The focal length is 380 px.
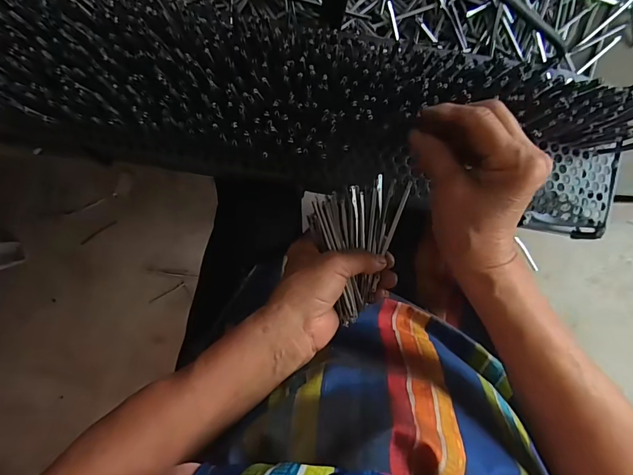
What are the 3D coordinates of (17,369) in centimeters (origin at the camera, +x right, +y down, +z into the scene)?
(-79.7, 35.1, 97.1)

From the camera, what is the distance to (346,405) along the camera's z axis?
0.899 ft

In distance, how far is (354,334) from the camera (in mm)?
365

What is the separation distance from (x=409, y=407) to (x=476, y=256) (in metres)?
0.115

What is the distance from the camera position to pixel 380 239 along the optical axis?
13.80 inches

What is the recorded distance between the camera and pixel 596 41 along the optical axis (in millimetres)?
445

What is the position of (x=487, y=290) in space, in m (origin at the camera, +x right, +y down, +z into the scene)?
(0.120, 0.038, 0.276)

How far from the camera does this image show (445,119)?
0.269m

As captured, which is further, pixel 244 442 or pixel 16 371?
pixel 16 371

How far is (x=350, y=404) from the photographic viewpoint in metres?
0.275

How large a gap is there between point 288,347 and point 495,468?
161 millimetres

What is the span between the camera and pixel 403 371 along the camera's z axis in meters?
0.311

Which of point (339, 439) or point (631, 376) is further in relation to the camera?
point (631, 376)

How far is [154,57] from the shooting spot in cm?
30.4

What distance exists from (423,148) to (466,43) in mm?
214

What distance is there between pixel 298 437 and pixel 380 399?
0.065 metres

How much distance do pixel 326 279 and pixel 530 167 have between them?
15.7 centimetres

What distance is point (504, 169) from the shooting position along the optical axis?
244mm

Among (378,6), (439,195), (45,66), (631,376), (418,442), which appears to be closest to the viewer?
(418,442)

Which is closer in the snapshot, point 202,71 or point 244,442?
point 244,442

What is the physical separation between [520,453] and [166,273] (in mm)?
836

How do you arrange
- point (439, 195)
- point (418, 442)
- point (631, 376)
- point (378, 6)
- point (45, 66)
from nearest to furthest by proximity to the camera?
point (418, 442) → point (439, 195) → point (45, 66) → point (378, 6) → point (631, 376)

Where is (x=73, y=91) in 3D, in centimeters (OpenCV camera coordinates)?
(-20.0, -12.0, 30.2)
